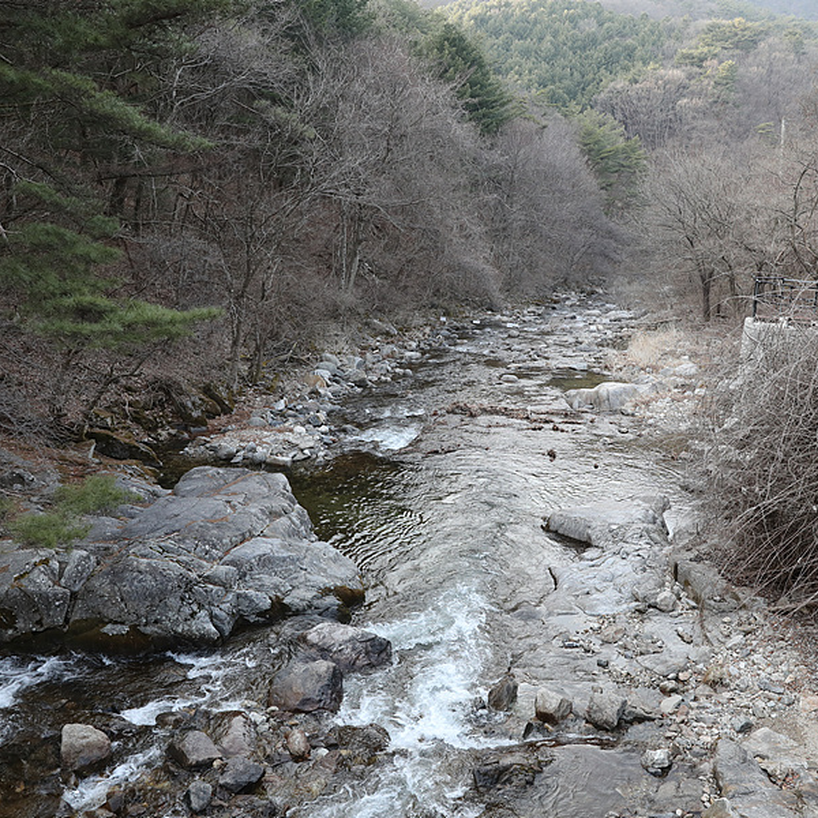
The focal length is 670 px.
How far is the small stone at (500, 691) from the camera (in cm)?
603.1
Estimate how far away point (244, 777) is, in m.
5.09
